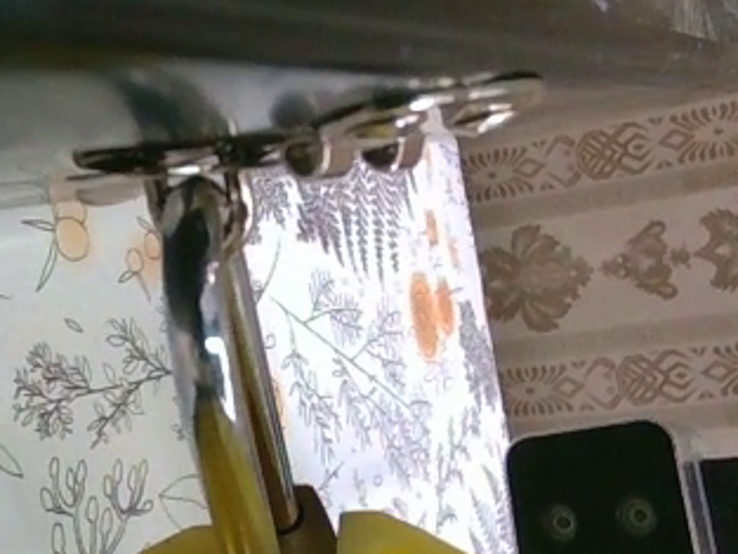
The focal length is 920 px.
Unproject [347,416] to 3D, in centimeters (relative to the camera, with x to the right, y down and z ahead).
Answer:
(-0.8, 4.7, 31.6)

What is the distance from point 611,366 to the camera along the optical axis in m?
0.589

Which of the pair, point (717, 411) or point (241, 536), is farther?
point (717, 411)

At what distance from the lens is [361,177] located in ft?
1.214

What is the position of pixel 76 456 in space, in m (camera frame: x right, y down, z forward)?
(-0.057, 0.035, 0.175)

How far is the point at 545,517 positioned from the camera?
220 millimetres

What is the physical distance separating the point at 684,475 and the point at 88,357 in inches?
5.15

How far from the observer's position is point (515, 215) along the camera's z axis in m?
0.601

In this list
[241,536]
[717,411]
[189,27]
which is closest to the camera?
[189,27]

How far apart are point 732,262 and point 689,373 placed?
7.1cm

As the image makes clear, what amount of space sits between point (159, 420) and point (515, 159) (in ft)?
1.418

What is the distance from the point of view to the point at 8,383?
159 mm

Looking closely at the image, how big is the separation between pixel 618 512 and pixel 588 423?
393 mm

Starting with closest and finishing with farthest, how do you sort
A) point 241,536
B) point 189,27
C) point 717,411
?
point 189,27, point 241,536, point 717,411

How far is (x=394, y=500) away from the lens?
13.70 inches

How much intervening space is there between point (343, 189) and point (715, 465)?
174 millimetres

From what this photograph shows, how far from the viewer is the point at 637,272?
1.906 ft

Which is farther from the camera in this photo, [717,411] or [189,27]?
[717,411]

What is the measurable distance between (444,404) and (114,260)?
0.262 metres

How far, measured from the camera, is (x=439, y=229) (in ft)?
1.566

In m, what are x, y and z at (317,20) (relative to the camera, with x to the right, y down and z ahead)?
(-0.003, -0.012, 0.043)

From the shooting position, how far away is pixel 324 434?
29.3cm
